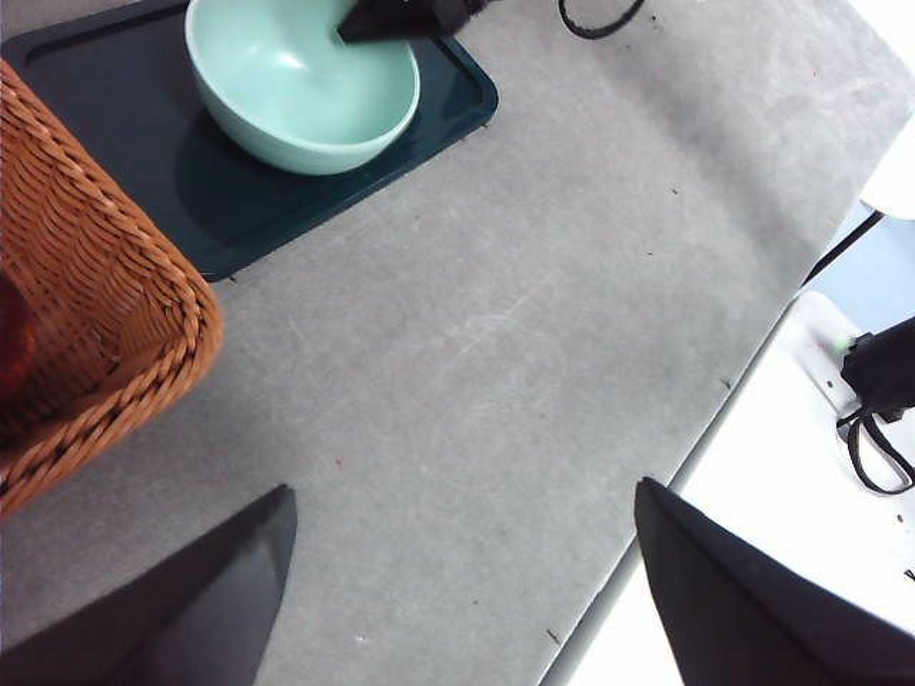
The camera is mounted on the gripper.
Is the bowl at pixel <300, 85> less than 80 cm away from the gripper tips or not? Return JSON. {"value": true}
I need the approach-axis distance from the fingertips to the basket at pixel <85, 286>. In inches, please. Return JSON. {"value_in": 6.6}
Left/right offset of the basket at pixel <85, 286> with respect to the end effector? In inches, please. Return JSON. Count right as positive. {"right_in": -6.6}
